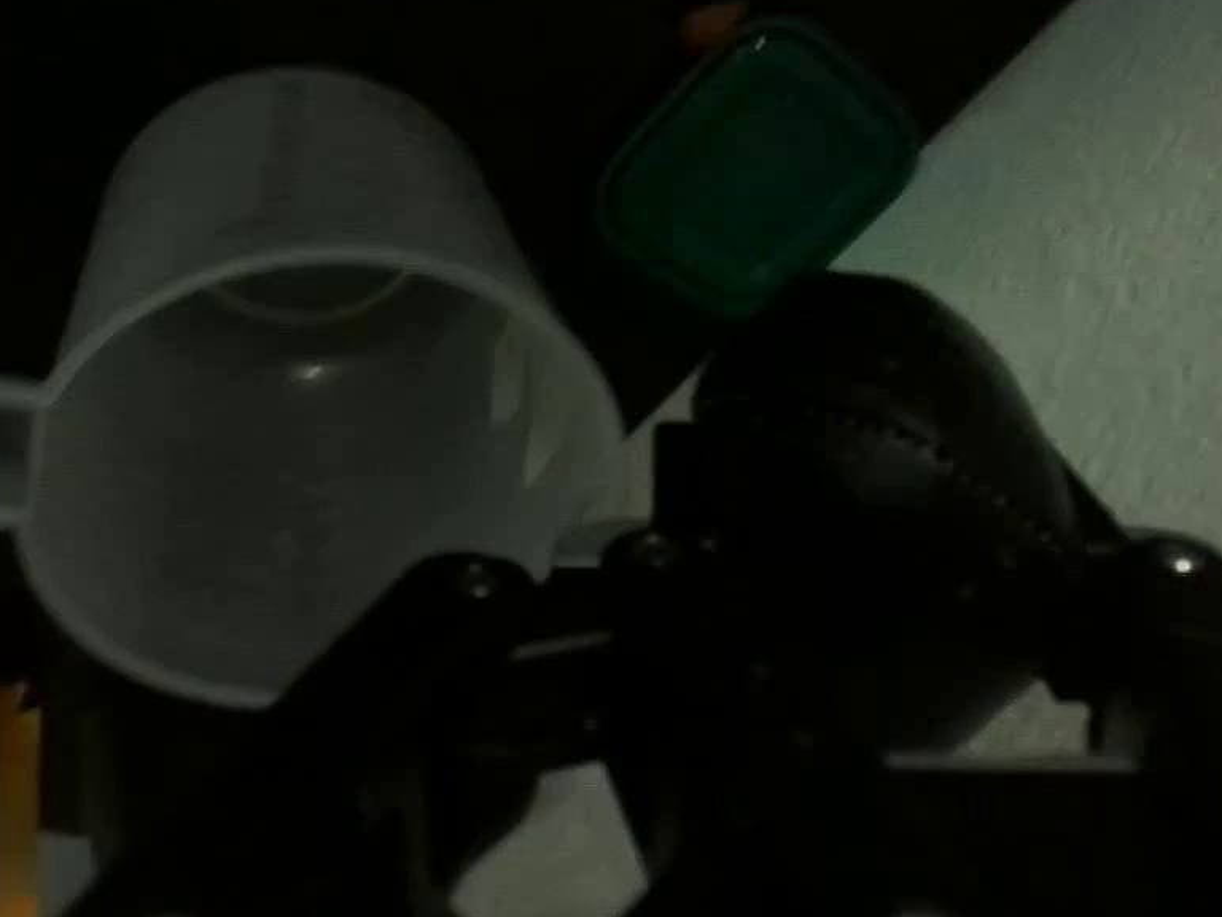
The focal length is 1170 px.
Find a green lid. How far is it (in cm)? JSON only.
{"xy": [758, 169], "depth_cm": 37.0}
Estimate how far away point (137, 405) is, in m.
0.32
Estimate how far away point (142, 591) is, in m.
0.29
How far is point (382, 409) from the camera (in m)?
0.37
